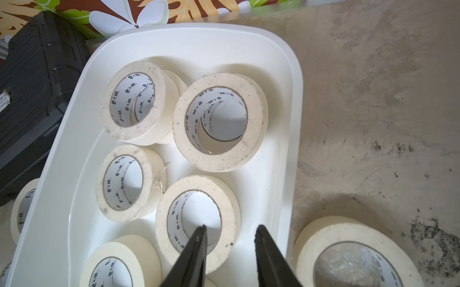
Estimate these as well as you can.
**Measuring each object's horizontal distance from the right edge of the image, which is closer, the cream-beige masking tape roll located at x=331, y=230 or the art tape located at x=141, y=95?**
The cream-beige masking tape roll

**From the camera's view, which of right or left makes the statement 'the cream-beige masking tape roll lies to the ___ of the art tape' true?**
Right

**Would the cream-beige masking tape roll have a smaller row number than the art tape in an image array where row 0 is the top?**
No

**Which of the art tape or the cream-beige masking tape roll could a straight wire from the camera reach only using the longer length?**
The art tape

